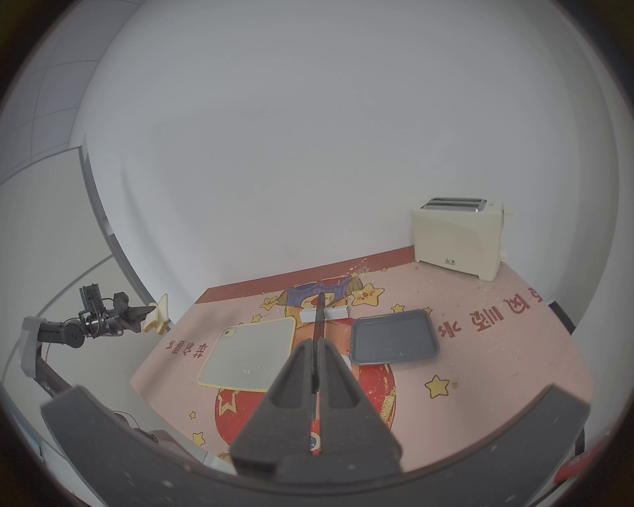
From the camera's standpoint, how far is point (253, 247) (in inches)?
24.44

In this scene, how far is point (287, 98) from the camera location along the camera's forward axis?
0.401 metres

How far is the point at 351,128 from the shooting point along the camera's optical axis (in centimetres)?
41.1

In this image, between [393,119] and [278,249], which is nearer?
[393,119]

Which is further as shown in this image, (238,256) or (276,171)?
(238,256)

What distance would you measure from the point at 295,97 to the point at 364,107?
203 millimetres

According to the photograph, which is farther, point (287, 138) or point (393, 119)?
point (287, 138)

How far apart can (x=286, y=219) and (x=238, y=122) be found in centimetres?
36.8

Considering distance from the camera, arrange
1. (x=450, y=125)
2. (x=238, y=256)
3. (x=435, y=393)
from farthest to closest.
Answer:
(x=238, y=256) > (x=450, y=125) > (x=435, y=393)

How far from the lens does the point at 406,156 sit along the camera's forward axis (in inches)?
16.17

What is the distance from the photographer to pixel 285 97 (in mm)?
400

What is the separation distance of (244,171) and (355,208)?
38.1cm

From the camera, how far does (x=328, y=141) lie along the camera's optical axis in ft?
1.438

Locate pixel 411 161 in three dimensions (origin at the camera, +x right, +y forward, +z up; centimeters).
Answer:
(27.3, 41.2, 26.2)

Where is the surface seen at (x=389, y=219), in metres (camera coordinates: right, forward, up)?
(0.223, 0.489, 0.101)

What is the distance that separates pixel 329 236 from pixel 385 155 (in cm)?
29.6

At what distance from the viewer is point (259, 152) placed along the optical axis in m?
0.483

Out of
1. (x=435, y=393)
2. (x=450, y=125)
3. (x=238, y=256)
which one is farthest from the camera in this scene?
(x=238, y=256)

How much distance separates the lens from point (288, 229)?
0.568 meters

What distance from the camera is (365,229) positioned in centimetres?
51.7

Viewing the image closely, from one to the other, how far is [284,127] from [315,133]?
0.097 meters

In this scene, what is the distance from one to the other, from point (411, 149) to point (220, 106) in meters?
0.631

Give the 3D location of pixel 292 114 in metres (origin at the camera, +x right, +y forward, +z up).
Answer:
(-0.066, 0.419, 0.409)
